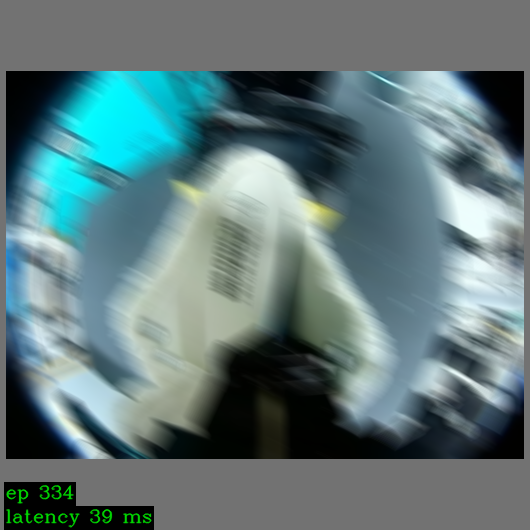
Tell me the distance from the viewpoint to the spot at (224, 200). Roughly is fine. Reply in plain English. 104 millimeters, roughly.
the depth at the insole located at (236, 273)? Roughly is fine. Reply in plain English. Its depth is about 107 millimeters.
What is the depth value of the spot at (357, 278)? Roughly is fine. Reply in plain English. Close to 138 millimeters.
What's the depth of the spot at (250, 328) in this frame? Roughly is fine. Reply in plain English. Approximately 107 millimeters.
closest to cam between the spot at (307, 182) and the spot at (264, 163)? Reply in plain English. The spot at (264, 163) is closer.
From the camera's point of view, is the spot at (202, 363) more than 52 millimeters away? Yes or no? Yes
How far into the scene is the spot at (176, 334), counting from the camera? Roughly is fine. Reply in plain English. Around 82 millimeters.
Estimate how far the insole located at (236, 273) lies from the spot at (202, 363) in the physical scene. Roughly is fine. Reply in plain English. Straight line: 72 millimeters.
